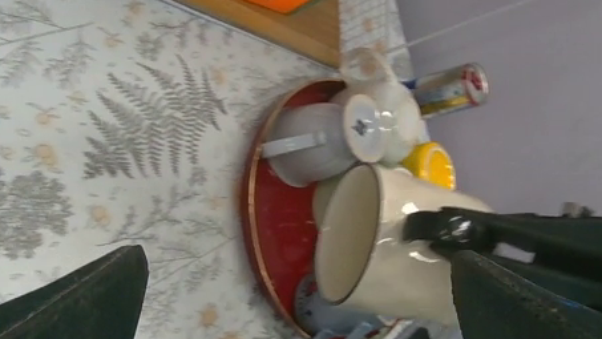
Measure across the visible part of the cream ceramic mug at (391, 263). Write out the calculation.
True span ≈ 8.0 cm
Edge pixels: (377, 314), (415, 177)
Span in the image = sqrt((415 - 377)^2 + (314 - 177)^2) = 142 px
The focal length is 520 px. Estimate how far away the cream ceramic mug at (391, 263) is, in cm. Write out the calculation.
Depth = focal length * true span / span in the image = 520 * 8.0 / 142 = 29.3 cm
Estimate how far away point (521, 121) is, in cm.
72.5
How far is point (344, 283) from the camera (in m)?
0.301
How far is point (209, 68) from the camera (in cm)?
49.1
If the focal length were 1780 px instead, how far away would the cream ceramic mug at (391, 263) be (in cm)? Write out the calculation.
Depth = focal length * true span / span in the image = 1780 * 8.0 / 142 = 100.3 cm
